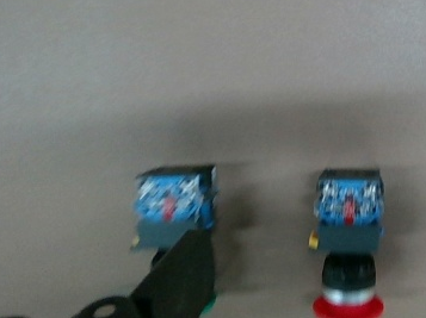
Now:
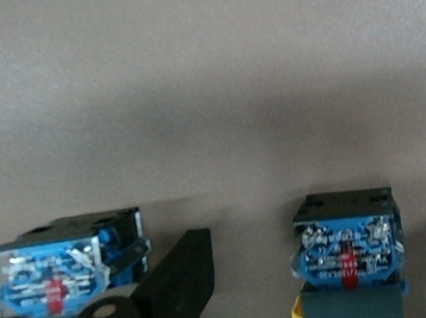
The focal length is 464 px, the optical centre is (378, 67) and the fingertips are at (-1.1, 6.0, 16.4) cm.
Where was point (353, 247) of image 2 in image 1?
[353, 200]
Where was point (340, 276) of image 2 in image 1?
[343, 217]
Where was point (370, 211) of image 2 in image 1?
[365, 179]
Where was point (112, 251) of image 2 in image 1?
[204, 187]
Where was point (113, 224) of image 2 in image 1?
[204, 171]
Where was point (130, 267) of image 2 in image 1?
[208, 201]
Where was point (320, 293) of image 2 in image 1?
[329, 227]
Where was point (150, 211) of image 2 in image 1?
[222, 168]
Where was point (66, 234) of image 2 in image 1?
[178, 171]
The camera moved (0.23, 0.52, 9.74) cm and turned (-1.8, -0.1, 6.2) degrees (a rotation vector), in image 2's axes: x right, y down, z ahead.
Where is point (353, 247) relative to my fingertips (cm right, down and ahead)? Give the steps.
Match in image 1: (353, 200)
Lens distortion: small
Corrected for the turn = (353, 200) rotated by (1.8, 0.1, -6.2) degrees = (368, 186)
Parallax in y = 186 - 247 = -61 px
Pixels from centre = 186 - 67 = 119 px
Depth = (focal length * move down - pixels from centre * move ahead) / parallax = (464 * 0.52 - 119 * 9.74) / (-61) = (241.28 - 1159.06) / (-61) = -917.78 / (-61) = 15.0 cm
Right of the camera = (x - centre x) * depth / focal length = (353 - 378) * 15.0 / 464 = -0.8 cm
Down from the camera = (y - centre y) * depth / focal length = (247 - 67) * 15.0 / 464 = 5.8 cm
From the fingertips = (right, down, depth) - fingertips = (-0.8, 5.8, 15.0) - (-1.1, 6.0, 16.4) = (0.3, -0.2, -1.4) cm
If I closed now, would that point be between the fingertips? yes
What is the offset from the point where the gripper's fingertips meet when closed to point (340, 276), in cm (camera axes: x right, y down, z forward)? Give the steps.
Match in image 1: (343, 217)
Lens distortion: small
Corrected for the turn = (343, 217) rotated by (1.8, 0.1, -6.2) degrees = (360, 204)
Parallax in y = 204 - 276 = -72 px
Pixels from centre = 204 - 67 = 137 px
Depth = (focal length * move down - pixels from centre * move ahead) / parallax = (464 * 0.52 - 137 * 9.74) / (-72) = (241.28 - 1334.38) / (-72) = -1093.1 / (-72) = 15.2 cm
Right of the camera = (x - centre x) * depth / focal length = (340 - 378) * 15.2 / 464 = -1.2 cm
Down from the camera = (y - centre y) * depth / focal length = (276 - 67) * 15.2 / 464 = 6.8 cm
From the fingertips = (right, down, depth) - fingertips = (-1.2, 6.8, 15.2) - (-1.1, 6.0, 16.4) = (-0.1, 0.8, -1.2) cm
If I closed now, would that point be between the fingertips? yes
